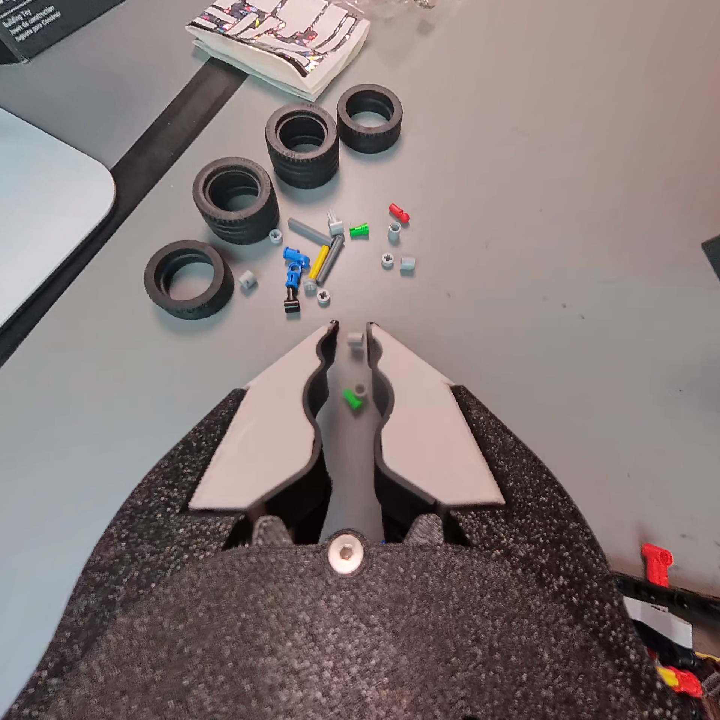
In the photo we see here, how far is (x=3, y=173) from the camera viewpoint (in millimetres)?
182

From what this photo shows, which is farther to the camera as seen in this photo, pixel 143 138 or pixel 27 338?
pixel 143 138

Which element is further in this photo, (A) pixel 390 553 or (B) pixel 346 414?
(B) pixel 346 414

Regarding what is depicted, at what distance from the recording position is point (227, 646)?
0.137ft

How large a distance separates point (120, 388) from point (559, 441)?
0.24m

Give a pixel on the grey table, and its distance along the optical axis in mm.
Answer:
(545, 195), 202 mm

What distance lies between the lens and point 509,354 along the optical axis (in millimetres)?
174

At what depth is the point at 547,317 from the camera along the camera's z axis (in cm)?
18.1

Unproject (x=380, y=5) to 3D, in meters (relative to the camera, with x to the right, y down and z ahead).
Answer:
(0.015, -0.261, 0.222)

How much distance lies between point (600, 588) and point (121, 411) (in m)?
0.20

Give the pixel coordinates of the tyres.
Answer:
(233,206)

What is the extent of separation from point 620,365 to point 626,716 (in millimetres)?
187

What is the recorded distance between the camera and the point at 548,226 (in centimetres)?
19.6

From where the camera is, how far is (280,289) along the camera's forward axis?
17.7 centimetres

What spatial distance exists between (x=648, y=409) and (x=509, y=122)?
0.21 meters

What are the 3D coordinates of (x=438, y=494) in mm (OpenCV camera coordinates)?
(17, 29, 65)

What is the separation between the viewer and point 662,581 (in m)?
0.14

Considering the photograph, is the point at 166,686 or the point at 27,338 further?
the point at 27,338

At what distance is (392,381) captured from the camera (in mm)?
99

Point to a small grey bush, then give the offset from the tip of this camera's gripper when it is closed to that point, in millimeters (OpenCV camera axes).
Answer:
[355,338], offset (-3, 2, 16)
